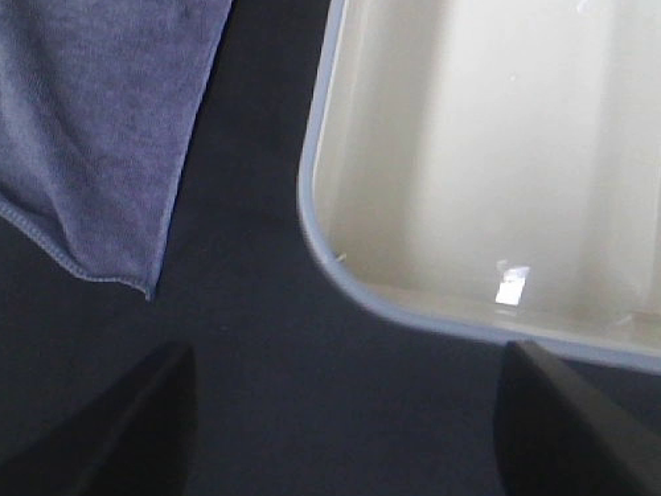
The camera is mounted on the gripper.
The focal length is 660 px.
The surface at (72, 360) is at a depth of 41.6 cm.
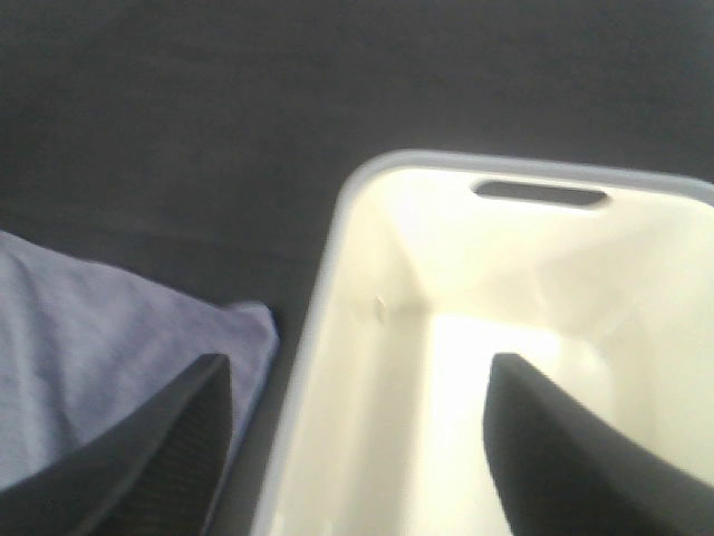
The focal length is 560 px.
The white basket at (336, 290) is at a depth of 33.4 cm.
